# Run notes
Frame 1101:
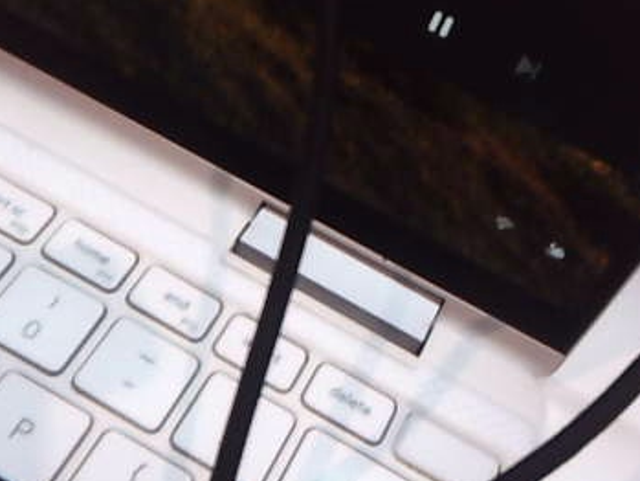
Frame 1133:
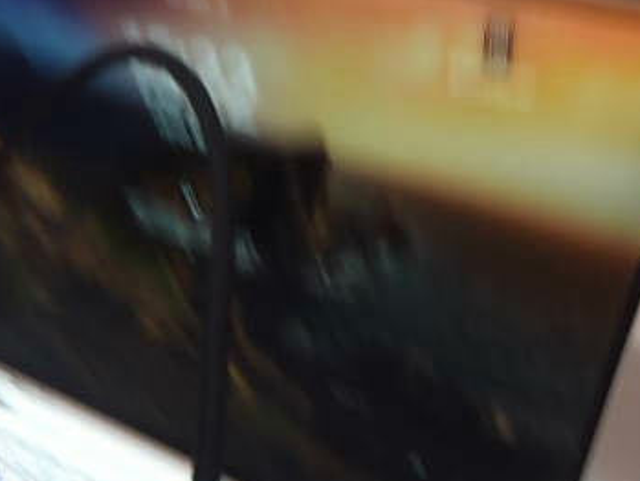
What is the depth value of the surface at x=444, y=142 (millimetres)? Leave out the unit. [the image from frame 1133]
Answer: 234
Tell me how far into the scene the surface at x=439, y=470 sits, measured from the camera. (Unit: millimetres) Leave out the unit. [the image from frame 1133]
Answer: 274
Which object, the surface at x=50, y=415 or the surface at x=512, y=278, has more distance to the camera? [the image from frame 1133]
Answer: surface at x=50, y=415
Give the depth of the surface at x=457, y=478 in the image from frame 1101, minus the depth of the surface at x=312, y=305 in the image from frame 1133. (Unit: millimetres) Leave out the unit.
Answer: -133
